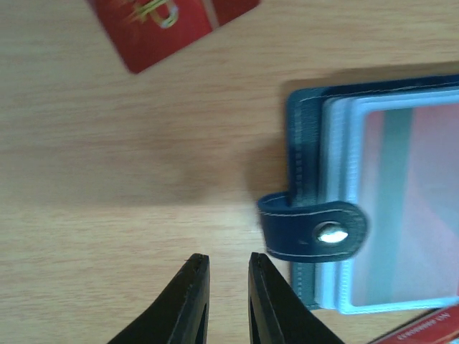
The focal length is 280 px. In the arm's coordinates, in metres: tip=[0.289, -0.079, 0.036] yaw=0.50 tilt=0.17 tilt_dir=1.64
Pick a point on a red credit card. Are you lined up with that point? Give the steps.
Red credit card: at (147, 30)
Spot straight below the gripper: (224, 226)
Offset right in the picture ≈ -0.028 m
Offset up in the picture ≈ 0.078 m
Picture right, in the arm's axes = (cos(yaw), sin(yaw)) = (cos(0.50), sin(0.50)) = (0.878, 0.479)
Picture up, in the arm's axes = (-sin(yaw), cos(yaw)) = (-0.479, 0.878)
Move = offset right · picture right + offset up · picture up = -0.028 · (0.878, 0.479) + 0.078 · (-0.479, 0.878) = (-0.062, 0.055) m
New position = tip + move = (0.289, -0.079) + (-0.062, 0.055) = (0.227, -0.024) m
Length of the move = √((-0.062)² + 0.055²) = 0.083 m
Lined up (within 0.02 m)? 0.083 ≥ 0.02, so no
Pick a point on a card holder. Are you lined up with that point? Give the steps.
Card holder: at (332, 140)
Spot straight below the gripper: (224, 226)
Offset right in the picture ≈ 0.038 m
Offset up in the picture ≈ 0.041 m
Picture right, in the arm's axes = (cos(yaw), sin(yaw)) = (cos(0.50), sin(0.50)) = (0.878, 0.479)
Picture up, in the arm's axes = (-sin(yaw), cos(yaw)) = (-0.479, 0.878)
Move = offset right · picture right + offset up · picture up = 0.038 · (0.878, 0.479) + 0.041 · (-0.479, 0.878) = (0.014, 0.054) m
New position = tip + move = (0.289, -0.079) + (0.014, 0.054) = (0.303, -0.025) m
Length of the move = √(0.014² + 0.054²) = 0.056 m
Lined up (within 0.02 m)? 0.056 ≥ 0.02, so no
